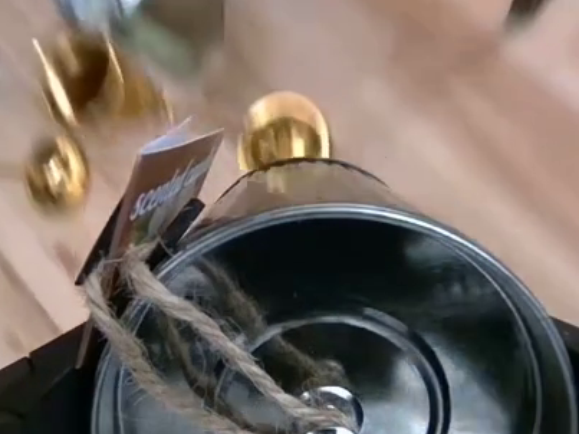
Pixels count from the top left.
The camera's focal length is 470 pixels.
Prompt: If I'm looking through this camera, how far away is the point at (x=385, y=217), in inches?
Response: roughly 2.8 inches

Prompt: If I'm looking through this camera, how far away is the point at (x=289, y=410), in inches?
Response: roughly 2.8 inches

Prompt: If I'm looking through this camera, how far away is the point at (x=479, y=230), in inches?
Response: roughly 11.4 inches

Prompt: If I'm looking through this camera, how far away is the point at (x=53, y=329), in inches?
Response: roughly 15.7 inches

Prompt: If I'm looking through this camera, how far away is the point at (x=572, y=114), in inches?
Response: roughly 10.8 inches

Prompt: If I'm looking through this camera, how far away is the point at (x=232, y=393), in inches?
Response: roughly 3.0 inches

